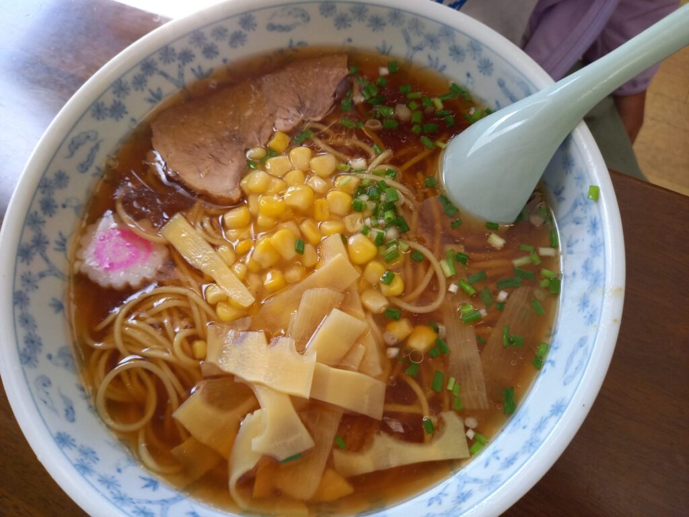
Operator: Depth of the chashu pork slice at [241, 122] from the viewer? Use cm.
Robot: 26.2cm.
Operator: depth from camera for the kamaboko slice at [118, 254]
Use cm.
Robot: 24.1cm.
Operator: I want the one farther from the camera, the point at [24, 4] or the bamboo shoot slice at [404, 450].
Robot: The point at [24, 4].
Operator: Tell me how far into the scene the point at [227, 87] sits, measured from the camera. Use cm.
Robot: 26.0cm.
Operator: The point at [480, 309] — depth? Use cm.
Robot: 24.4cm.
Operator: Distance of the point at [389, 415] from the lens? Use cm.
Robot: 23.2cm.
